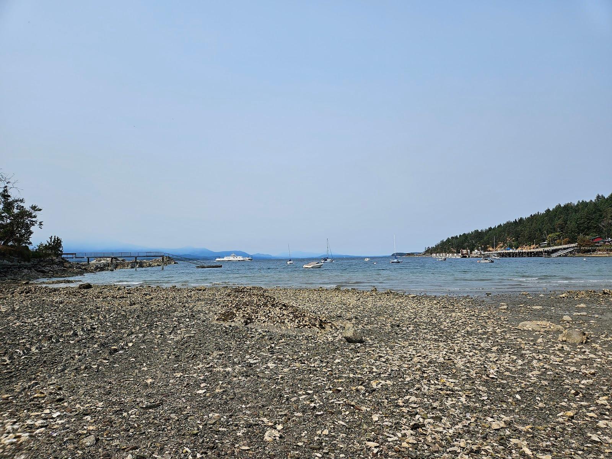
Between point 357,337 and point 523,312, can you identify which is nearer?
point 357,337

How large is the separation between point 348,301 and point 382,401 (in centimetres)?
1880

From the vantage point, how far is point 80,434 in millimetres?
6551

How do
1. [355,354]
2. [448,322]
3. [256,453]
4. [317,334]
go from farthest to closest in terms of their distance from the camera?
1. [448,322]
2. [317,334]
3. [355,354]
4. [256,453]

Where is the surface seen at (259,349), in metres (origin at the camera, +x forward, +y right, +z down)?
(12.12, -1.65, 4.21)

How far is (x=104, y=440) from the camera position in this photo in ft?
21.0

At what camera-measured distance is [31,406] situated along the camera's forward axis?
776 cm

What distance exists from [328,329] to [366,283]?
34220 millimetres

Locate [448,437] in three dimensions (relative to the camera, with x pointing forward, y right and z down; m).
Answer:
(6.51, 2.70, 3.94)

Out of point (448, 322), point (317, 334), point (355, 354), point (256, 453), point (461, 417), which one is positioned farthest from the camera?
point (448, 322)

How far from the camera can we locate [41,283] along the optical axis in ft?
147

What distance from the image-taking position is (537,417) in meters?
7.27

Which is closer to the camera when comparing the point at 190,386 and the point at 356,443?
the point at 356,443

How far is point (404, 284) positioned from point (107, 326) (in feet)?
120

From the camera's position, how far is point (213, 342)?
1286cm

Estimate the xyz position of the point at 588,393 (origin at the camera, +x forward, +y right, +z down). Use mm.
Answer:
(8359, 6856, 3993)

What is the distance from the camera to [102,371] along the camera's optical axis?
395 inches

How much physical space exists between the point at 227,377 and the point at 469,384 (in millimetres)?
6460

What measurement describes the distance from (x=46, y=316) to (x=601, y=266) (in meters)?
96.3

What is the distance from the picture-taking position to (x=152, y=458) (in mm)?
5848

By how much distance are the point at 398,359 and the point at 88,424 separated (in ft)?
27.7

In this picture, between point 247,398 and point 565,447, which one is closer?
point 565,447

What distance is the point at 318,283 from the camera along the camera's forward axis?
49.9m
